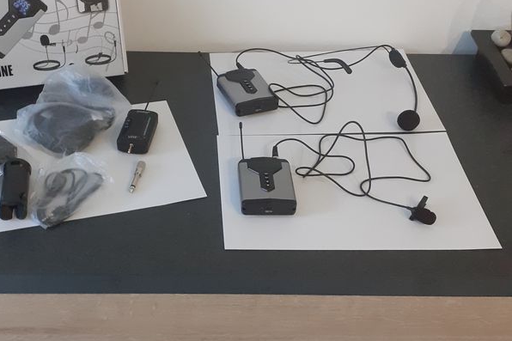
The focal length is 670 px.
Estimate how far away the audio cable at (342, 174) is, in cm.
80.4
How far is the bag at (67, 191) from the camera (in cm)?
77.9
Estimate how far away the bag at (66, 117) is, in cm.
86.8
